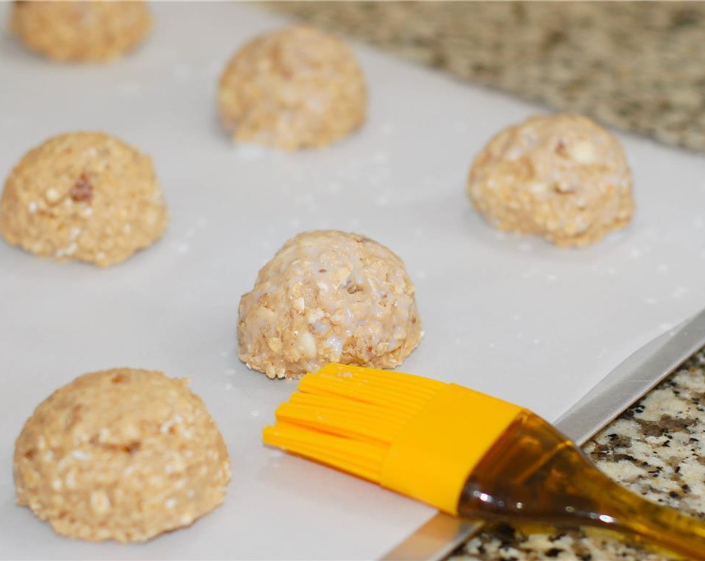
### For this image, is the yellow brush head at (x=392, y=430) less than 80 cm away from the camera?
Yes.

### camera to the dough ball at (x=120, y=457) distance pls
38.2 cm.

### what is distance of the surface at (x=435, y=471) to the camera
39.0 cm.

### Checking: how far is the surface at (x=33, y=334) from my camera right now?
47.2 cm.

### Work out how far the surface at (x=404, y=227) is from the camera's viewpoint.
53.4 cm.

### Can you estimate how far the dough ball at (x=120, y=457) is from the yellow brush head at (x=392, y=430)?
6.6 cm.

